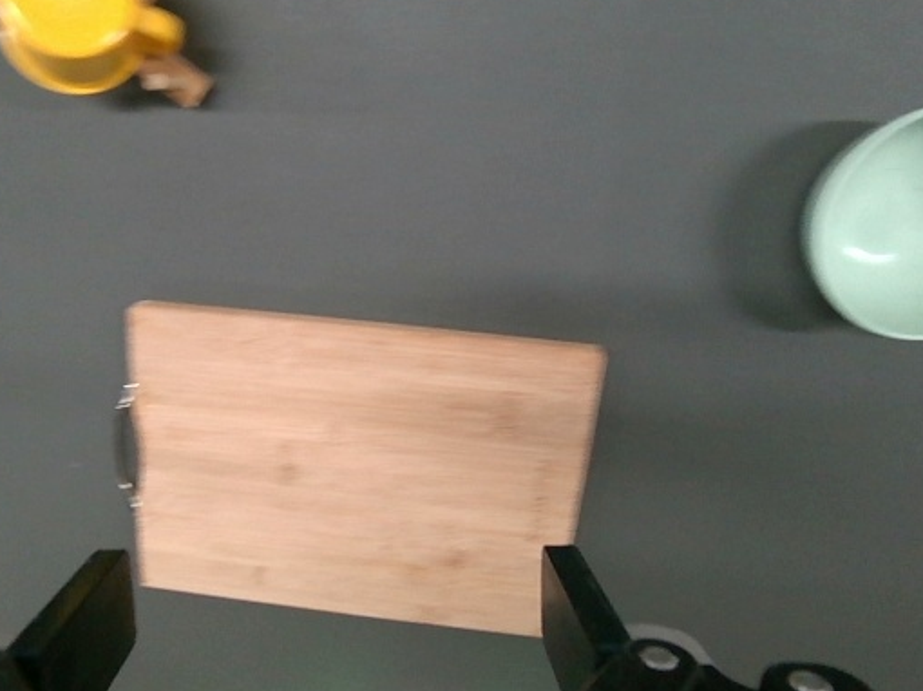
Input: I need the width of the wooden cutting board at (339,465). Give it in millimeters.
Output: 330
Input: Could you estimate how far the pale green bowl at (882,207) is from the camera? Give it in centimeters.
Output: 43.6
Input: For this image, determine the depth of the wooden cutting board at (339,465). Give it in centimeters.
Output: 51.4
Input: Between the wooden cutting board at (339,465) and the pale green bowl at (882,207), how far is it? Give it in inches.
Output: 15.6
